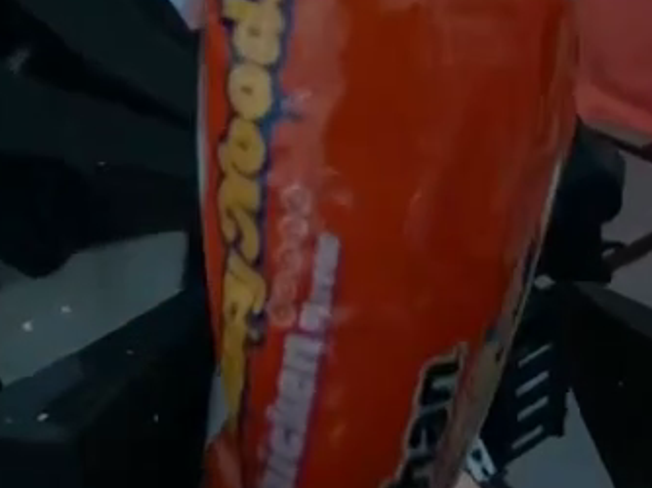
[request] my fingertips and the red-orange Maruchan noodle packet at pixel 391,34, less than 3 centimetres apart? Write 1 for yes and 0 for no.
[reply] 0
